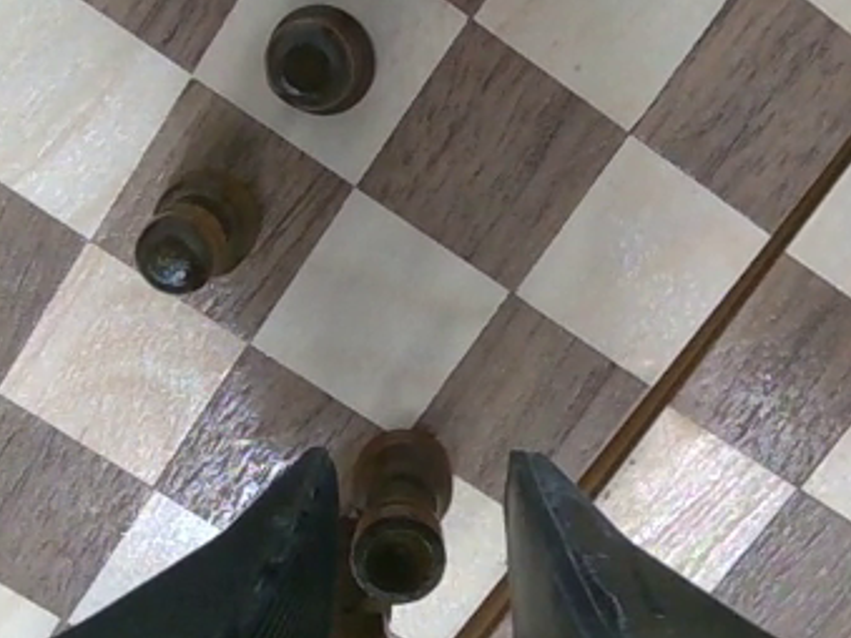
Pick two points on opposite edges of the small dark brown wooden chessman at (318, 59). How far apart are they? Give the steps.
Physical size ~ 1.4 cm
Endpoints: (318, 6), (318, 114)
Apparent size = 114 - 6 = 108 px
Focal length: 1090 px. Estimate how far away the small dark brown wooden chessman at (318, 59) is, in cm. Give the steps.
Distance from the camera = focal length * physical size / apparent size = 1090 * 1.4 / 108 = 14.1 cm
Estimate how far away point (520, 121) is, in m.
0.165
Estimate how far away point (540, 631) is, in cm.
10.3
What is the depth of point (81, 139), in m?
0.166
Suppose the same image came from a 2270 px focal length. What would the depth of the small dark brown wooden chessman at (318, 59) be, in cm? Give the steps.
Distance from the camera = focal length * physical size / apparent size = 2270 * 1.4 / 108 = 29.4 cm
